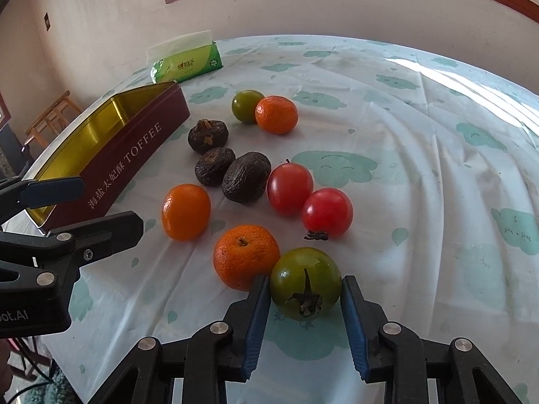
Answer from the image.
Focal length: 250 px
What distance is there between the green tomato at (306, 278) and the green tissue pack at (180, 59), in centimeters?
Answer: Around 44.8 centimeters, point to point.
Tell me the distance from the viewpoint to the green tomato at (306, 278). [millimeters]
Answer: 105 millimeters from the camera.
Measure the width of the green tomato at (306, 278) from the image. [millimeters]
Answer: About 34 millimeters across.
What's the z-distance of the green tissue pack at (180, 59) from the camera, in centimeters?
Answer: It's 33.3 centimeters away.
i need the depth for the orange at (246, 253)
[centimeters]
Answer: The orange at (246, 253) sits about 12.2 centimeters away.
